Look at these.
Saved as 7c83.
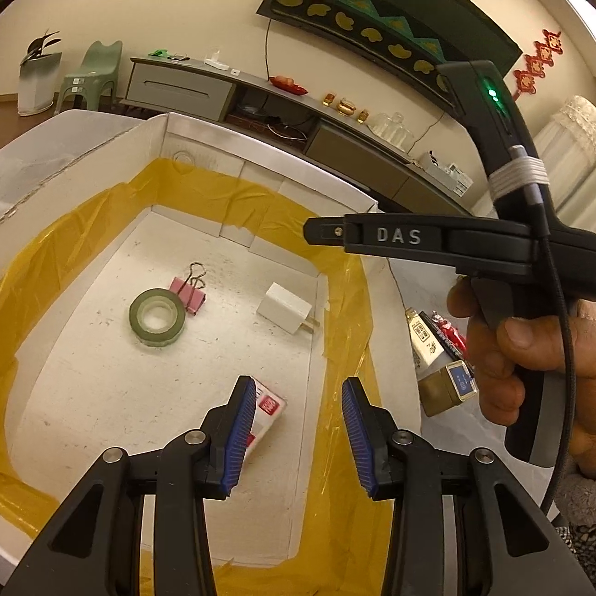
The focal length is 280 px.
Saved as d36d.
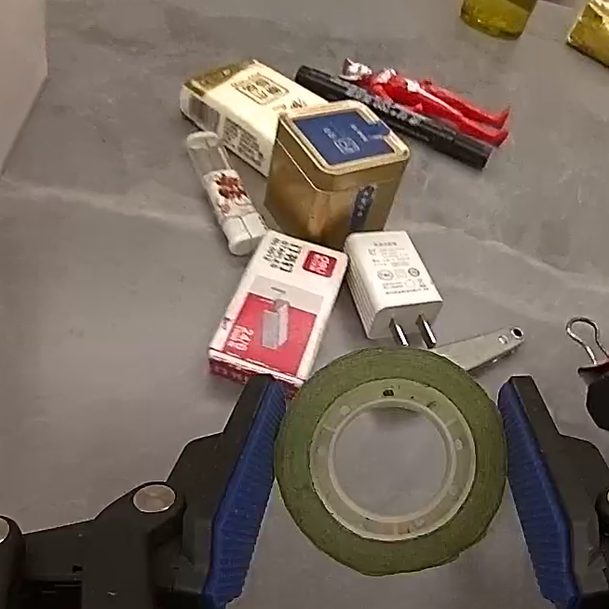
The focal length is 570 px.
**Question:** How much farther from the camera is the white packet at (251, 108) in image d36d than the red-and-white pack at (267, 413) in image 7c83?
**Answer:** 9.1 centimeters

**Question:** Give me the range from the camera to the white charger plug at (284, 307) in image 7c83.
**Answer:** 24.9 centimeters

